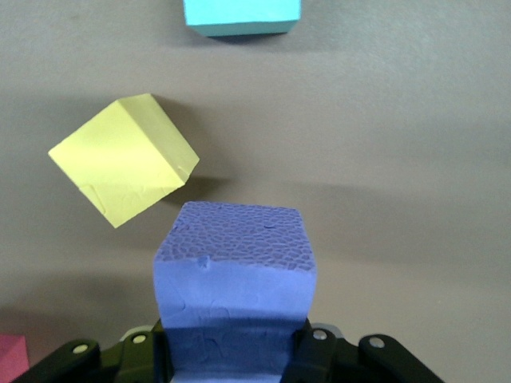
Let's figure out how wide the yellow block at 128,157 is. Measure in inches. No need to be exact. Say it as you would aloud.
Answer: three inches
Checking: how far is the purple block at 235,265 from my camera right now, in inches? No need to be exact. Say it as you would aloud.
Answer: four inches
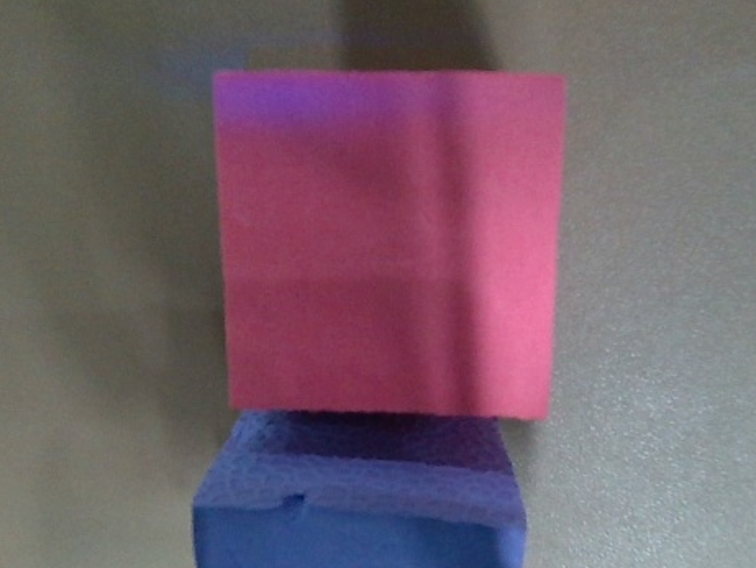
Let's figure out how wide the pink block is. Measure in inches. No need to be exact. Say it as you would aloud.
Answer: two inches
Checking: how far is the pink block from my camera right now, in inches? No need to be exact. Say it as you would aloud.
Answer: four inches
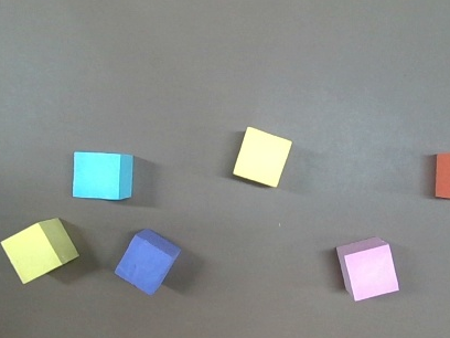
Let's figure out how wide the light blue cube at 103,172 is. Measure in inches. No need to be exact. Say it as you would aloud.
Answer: three inches
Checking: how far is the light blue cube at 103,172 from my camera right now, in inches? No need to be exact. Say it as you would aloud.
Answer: twenty-two inches
